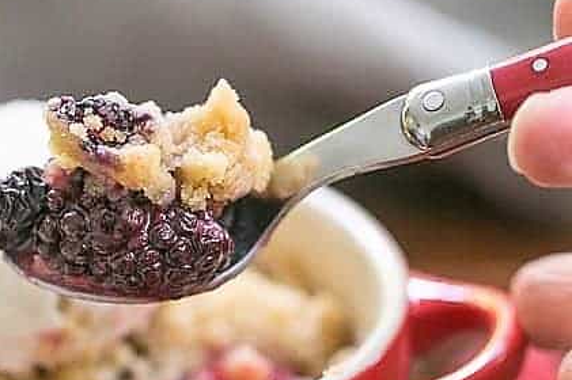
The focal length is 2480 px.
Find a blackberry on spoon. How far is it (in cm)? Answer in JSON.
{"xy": [106, 211], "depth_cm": 33.9}
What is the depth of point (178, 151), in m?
0.346
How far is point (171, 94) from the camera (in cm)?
47.6
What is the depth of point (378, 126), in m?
0.347
